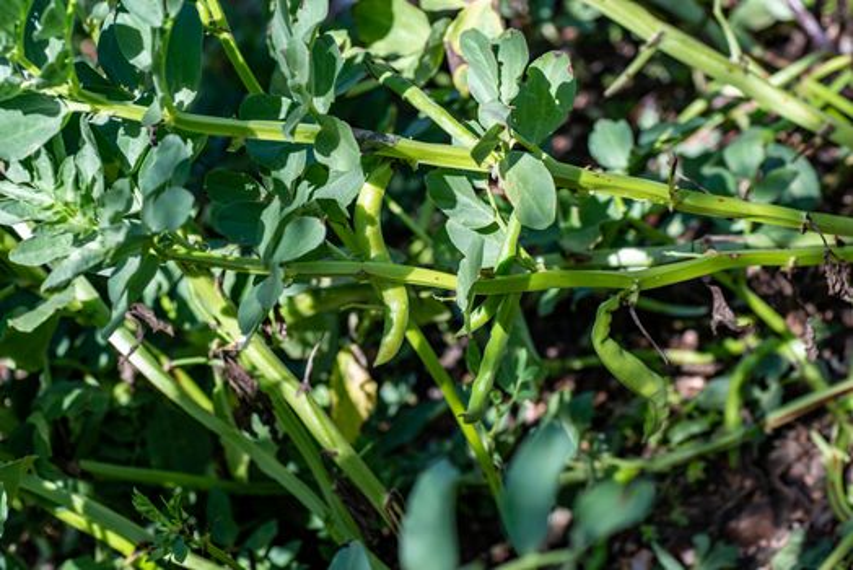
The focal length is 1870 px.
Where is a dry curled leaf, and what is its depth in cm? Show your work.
Location: (721, 311)
Edge pixels: (712, 285), (733, 331)
Span in the image = √((733 - 712)² + (331 - 285)²) = 51 px
Physical span ≈ 3.5 cm
Depth = focal length · physical span / span in the image = 1870 · 3.5 / 51 = 128.3 cm
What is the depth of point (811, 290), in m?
1.684
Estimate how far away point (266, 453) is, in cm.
141.8
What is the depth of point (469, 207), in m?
1.255
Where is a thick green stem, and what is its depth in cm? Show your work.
Location: (290, 393)
Edge pixels: (186, 272), (394, 526)
Span in the image = √((394 - 186)² + (526 - 272)²) = 328 px
Physical span ≈ 23.7 cm
Depth = focal length · physical span / span in the image = 1870 · 23.7 / 328 = 135.1 cm
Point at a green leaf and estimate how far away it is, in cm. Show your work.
Location: (534, 484)
Edge pixels: (515, 548), (555, 422)
Span in the image = √((555 - 515)² + (548 - 422)²) = 132 px
Physical span ≈ 5.8 cm
Depth = focal length · physical span / span in the image = 1870 · 5.8 / 132 = 82.2 cm
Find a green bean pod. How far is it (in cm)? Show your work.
Location: (380, 253)
Edge pixels: (370, 175), (394, 355)
Span in the image = √((394 - 370)² + (355 - 175)²) = 182 px
Physical span ≈ 12.2 cm
Depth = focal length · physical span / span in the image = 1870 · 12.2 / 182 = 125.4 cm
